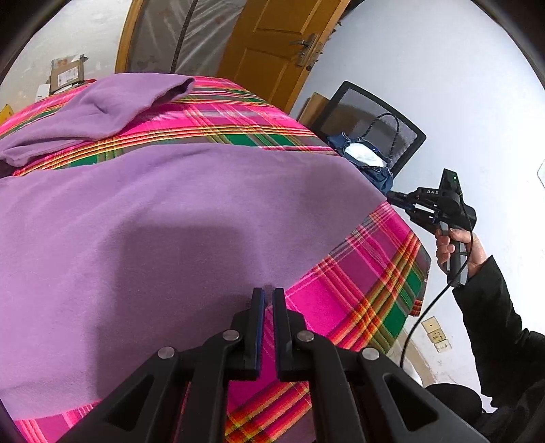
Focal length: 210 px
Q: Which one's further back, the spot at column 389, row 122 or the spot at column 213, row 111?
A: The spot at column 389, row 122 is further away.
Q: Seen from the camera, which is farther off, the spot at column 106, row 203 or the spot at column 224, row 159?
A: I'd go with the spot at column 224, row 159.
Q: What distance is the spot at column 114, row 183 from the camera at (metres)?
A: The camera is 0.131 metres from the spot at column 114, row 183.
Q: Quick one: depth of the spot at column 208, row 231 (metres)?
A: Close to 0.149 metres.
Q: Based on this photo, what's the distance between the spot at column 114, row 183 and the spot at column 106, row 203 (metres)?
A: I'd say 0.020 metres.
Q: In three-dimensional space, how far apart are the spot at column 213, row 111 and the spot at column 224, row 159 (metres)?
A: roughly 0.175 metres
